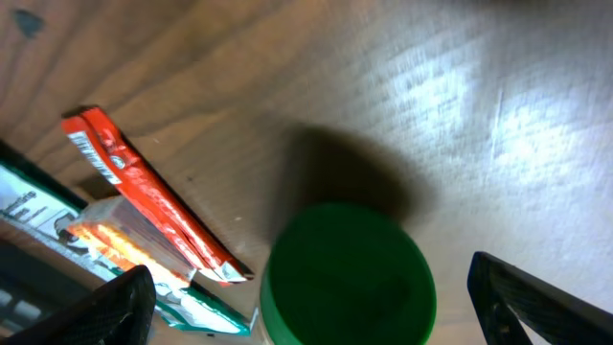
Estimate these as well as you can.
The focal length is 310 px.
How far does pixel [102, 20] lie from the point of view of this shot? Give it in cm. About 11 cm from the camera.
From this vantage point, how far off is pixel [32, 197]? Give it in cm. 22 cm or so.
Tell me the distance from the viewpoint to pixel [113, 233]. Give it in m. The depth is 0.18 m.
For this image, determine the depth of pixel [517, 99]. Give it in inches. It's roughly 3 in from the lens.
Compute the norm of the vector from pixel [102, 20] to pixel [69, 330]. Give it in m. Around 0.10 m.
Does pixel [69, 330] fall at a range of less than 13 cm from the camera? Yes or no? Yes.
